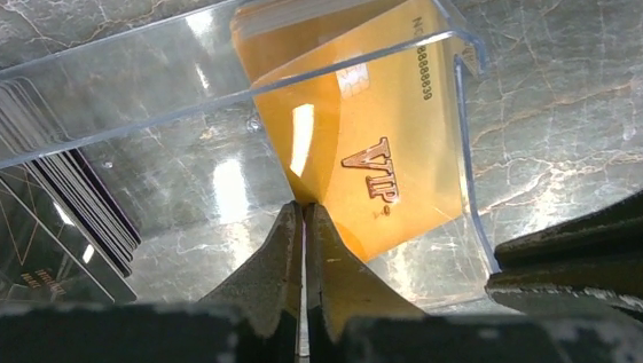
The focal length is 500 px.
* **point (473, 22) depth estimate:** 0.164 meters
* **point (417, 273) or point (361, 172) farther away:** Point (417, 273)
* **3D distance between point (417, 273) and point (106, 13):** 0.181 meters
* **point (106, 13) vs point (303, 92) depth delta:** 0.025 meters
